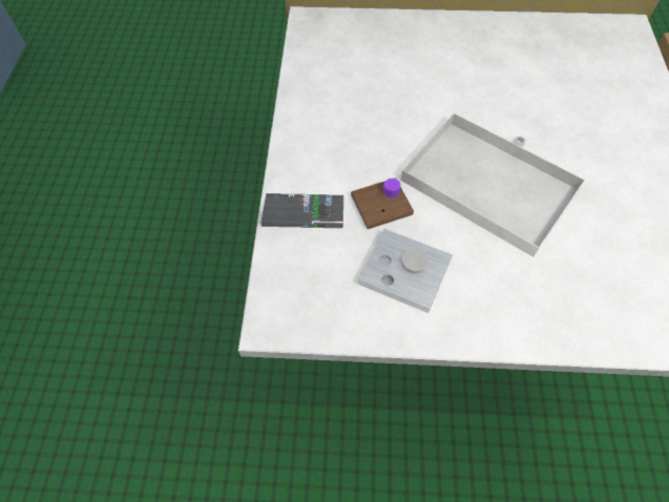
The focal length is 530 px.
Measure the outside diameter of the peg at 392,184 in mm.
Approximately 29 mm.

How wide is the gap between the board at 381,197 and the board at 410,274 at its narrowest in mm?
Approximately 17 mm.

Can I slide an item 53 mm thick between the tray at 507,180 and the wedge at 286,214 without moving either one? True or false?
True.

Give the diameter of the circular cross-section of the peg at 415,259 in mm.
Approximately 43 mm.

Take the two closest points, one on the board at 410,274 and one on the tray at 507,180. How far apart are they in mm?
Approximately 88 mm.

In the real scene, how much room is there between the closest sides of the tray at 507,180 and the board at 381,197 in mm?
Approximately 11 mm.

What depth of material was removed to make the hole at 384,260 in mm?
Approximately 6 mm.

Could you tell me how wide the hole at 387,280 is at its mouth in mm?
Approximately 21 mm.

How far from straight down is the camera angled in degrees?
Approximately 31°.

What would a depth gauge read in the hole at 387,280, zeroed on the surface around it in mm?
Approximately 13 mm.

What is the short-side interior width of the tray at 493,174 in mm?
Approximately 176 mm.

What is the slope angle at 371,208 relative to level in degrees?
Approximately 0°.

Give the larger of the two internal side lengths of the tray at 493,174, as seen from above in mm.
Approximately 269 mm.

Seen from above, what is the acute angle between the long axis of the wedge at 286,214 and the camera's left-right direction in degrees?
Approximately 2°.

